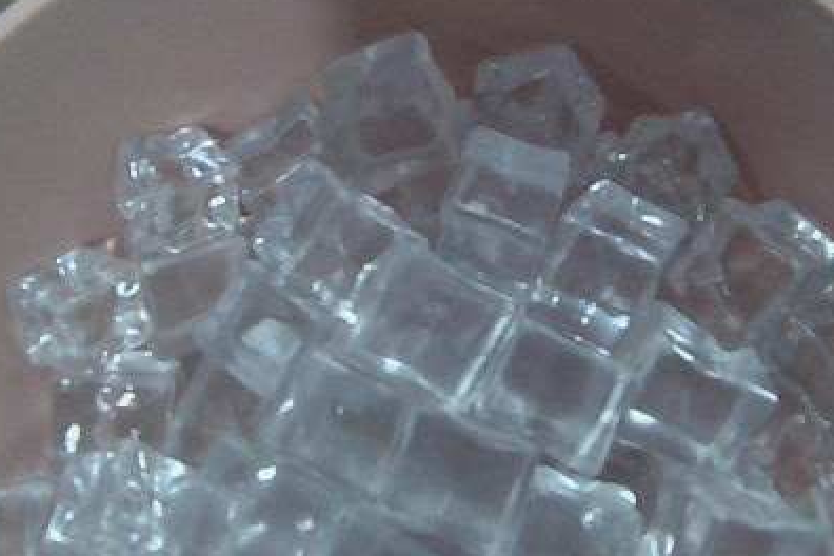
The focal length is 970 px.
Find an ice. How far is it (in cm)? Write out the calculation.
Location: (76, 308)
Endpoints: (14, 324), (140, 290)
Size in pixels = √((140 - 14)² + (324 - 290)²) = 131 px
Actual size ≈ 2.4 cm
Distance = focal length × actual size / size in pixels = 970 × 2.4 / 131 = 17.8 cm
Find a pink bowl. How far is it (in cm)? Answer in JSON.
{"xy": [213, 9], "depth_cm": 17.3}
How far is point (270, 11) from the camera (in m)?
0.180
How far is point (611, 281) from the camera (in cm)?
18.5
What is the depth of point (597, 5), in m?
0.178
